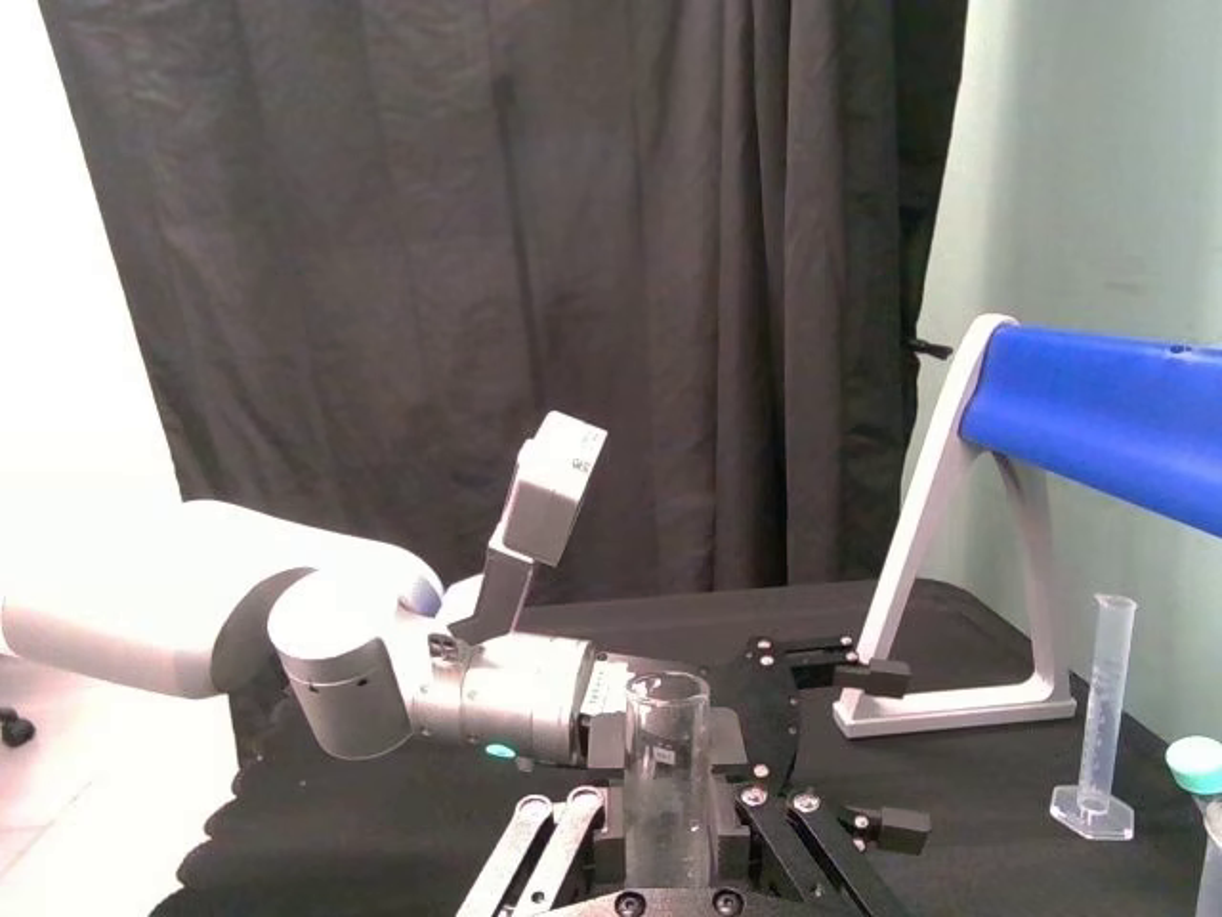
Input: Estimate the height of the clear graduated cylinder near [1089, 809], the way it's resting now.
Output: 12.7 cm
